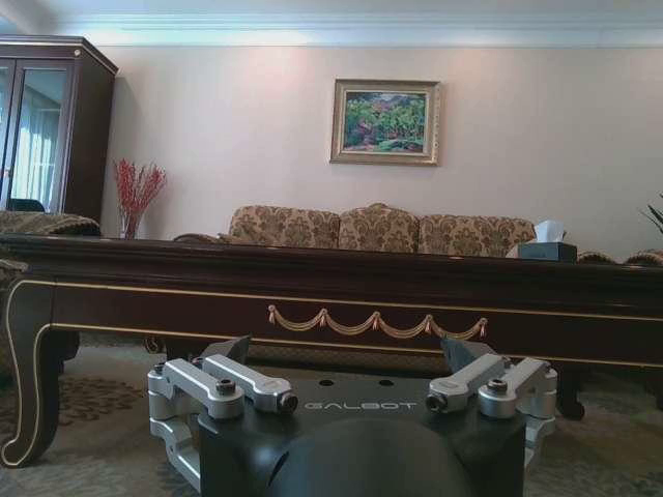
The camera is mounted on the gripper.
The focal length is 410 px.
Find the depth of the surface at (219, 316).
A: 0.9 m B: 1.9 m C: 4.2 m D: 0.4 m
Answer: A
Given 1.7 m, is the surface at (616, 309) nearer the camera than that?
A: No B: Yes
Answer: B
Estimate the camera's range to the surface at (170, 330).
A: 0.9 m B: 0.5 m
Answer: A
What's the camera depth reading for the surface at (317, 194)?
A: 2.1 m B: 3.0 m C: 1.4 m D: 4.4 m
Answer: B
